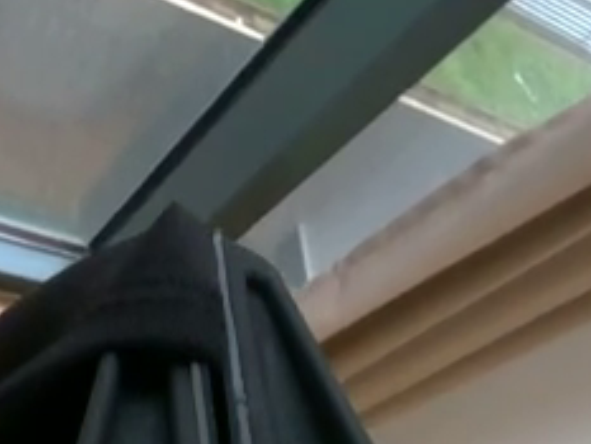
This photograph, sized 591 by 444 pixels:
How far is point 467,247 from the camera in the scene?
81.7cm

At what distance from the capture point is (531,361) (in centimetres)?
93.0

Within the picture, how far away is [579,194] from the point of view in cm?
75.8

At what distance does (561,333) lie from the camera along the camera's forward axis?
2.953ft

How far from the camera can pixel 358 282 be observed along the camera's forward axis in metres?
0.911

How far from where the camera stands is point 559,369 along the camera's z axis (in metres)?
0.903
